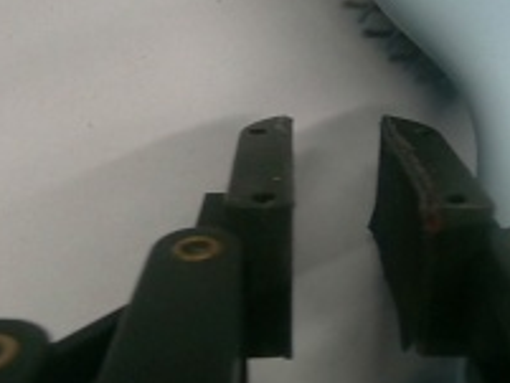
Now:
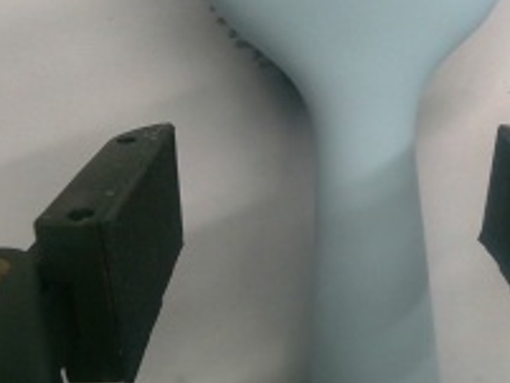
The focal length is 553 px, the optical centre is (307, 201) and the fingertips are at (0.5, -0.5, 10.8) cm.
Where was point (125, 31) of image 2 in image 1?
[238, 13]
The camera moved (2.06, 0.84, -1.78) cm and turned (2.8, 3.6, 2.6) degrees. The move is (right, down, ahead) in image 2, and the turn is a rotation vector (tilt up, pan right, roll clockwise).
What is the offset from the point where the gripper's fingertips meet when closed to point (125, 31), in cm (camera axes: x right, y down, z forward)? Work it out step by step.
Match in image 1: (238, 13)
Lens distortion: small
Without the rotation = (238, 13) rotated by (-2.8, -3.6, -2.6) degrees = (196, 45)
Parallax in x = 196 − 125 = 71 px
Pixels from centre = 196 − 307 = -111 px
Depth = (focal length × move right − pixels from centre × move ahead) ÷ parallax = (553 × 2.06 − (-111) × (-1.78)) ÷ 71 = (1139.18 − 197.58) ÷ 71 = 941.6 ÷ 71 = 13.3 cm
Right of the camera = (x − centre x) × depth ÷ focal length = (125 − 307) × 13.3 ÷ 553 = -4.4 cm
Down from the camera = (y − centre y) × depth ÷ focal length = (31 − 201) × 13.3 ÷ 553 = -4.1 cm
From the fingertips = (right, down, depth) − fingertips = (-4.4, -4.1, 13.3) − (0.5, -0.5, 10.8) = (-4.9, -3.6, 2.5) cm
Would the fingertips close on that exact spot? no
